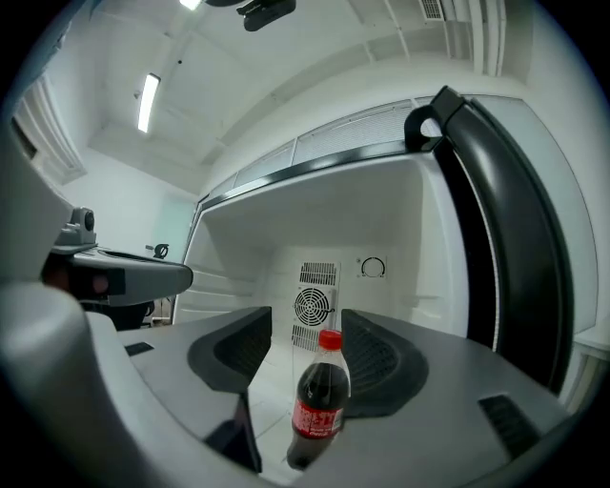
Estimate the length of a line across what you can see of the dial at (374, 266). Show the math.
True size ≈ 4.7 cm
Endpoints: (361, 266), (385, 266)
Size in the image = 385 - 361 = 24 px
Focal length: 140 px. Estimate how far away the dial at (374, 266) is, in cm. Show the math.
Distance = focal length * true size / size in the image = 140 * 4.7 / 24 = 27.4 cm
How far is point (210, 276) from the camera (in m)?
0.266
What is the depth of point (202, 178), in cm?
287.5
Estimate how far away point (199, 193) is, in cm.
283.5
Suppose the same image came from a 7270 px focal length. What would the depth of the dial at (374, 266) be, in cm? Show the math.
Distance = focal length * true size / size in the image = 7270 * 4.7 / 24 = 1423.7 cm
